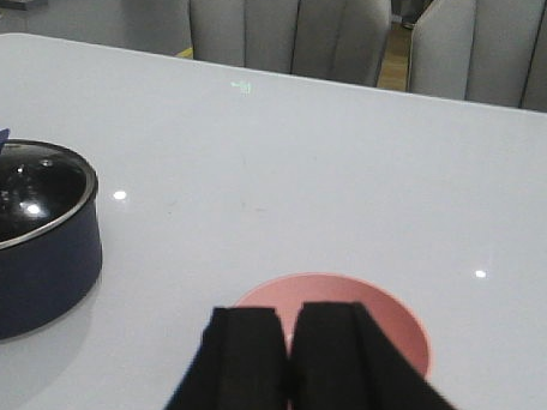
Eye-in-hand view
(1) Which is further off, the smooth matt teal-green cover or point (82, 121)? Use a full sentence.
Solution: I'd need a view that shows the smooth matt teal-green cover, and this one doesn't.
(2) I need the actual distance from point (48, 308) to point (444, 240), not the on-screen one. Tell me briefly.
Solution: The distance is about 0.357 m.
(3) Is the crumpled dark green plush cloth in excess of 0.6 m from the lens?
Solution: There isn't a crumpled dark green plush cloth in this view.
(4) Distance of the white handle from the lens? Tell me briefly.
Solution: I can't find the white handle in this picture.
